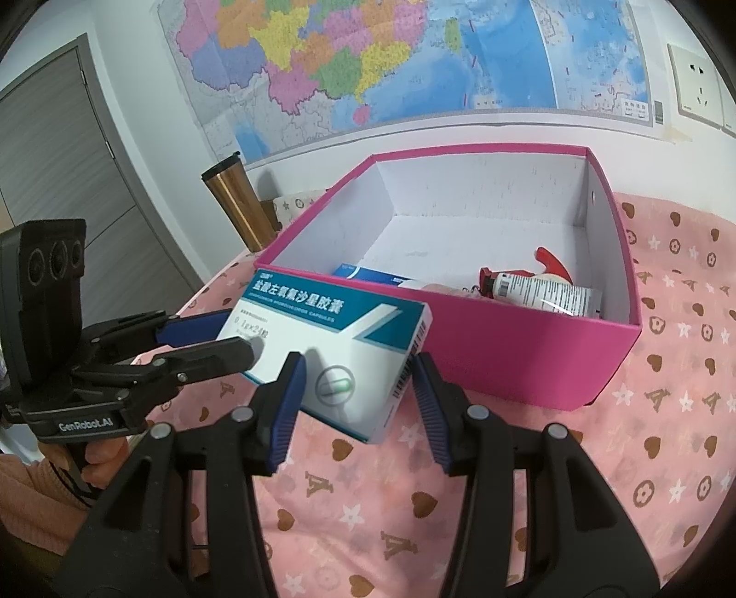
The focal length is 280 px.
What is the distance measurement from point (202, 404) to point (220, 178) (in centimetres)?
38.0

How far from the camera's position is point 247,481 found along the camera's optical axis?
54 millimetres

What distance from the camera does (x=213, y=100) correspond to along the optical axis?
0.500 meters

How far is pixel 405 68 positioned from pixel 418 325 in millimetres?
344

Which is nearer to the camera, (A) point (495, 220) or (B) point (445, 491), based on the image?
(B) point (445, 491)

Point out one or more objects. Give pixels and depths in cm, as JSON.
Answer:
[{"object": "white tube", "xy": [543, 292], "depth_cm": 18.1}]

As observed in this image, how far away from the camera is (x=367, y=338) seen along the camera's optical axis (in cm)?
12.4

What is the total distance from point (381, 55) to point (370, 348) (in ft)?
1.223

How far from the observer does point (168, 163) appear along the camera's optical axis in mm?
857

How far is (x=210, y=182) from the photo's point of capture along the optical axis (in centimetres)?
44.5

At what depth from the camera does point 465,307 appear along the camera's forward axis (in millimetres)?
138

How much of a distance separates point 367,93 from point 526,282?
13.08 inches

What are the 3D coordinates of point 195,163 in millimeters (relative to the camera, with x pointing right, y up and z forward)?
(-514, 401, 735)

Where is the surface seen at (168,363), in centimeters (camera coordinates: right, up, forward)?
(-8.9, -3.6, 10.9)

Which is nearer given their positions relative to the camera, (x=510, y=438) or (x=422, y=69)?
(x=510, y=438)

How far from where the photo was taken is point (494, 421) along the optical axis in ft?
0.225

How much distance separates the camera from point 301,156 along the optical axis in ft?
1.622

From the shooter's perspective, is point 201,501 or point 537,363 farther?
point 201,501
